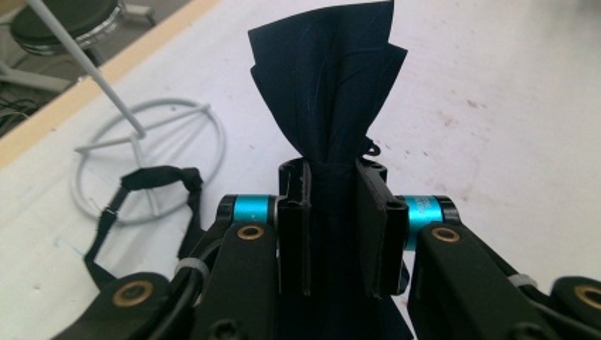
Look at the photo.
- Q: distance between the bunched dark cloth at (333, 106) and the surface at (122, 227)?
- 22.4 cm
- Distance of the surface at (111, 225) from the lens?
- 21.7 cm
- is the camera less than 11 cm away from the bunched dark cloth at (333, 106)
Yes or no?
- yes
- Need the farther of the surface at (122, 227) and the surface at (16, 70) from the camera.
- the surface at (16, 70)
- Compute the depth of the surface at (82, 227) in camera coordinates.
- 24.3 cm
- How far is the surface at (270, 153) to the surface at (82, 227)?
- 16.0 cm
- Please report the distance between the lens and the surface at (270, 153).
- 26.6 cm
